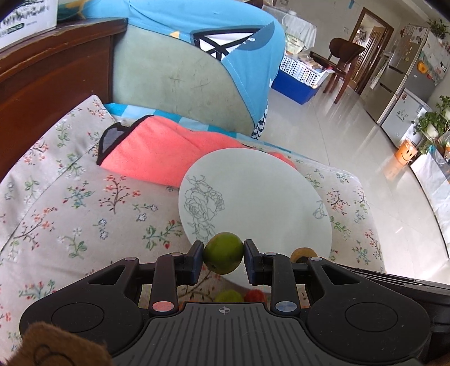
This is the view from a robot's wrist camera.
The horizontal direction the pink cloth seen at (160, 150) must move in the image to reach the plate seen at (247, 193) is right.
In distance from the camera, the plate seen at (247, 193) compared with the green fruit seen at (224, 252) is farther.
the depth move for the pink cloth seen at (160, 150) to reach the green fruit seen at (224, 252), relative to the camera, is closer
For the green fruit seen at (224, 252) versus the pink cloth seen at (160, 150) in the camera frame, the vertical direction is down.
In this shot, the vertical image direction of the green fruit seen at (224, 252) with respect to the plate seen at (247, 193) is down.
